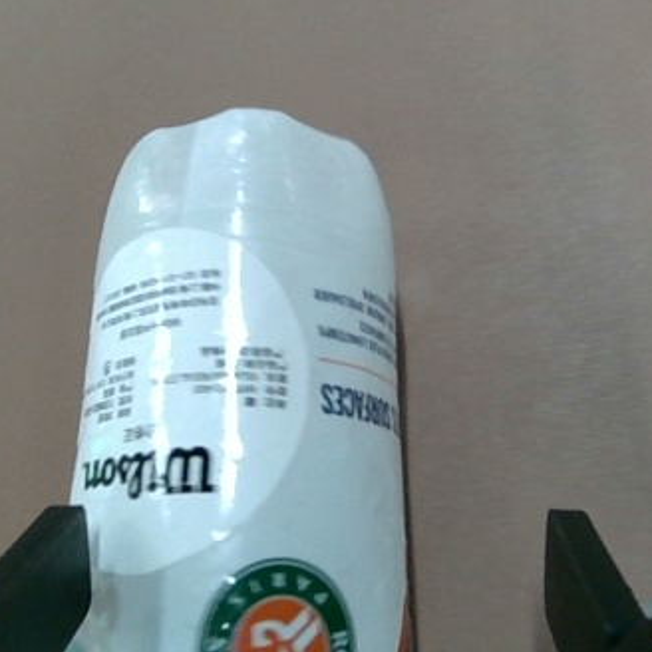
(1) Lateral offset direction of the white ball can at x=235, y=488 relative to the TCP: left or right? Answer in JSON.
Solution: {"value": "left"}
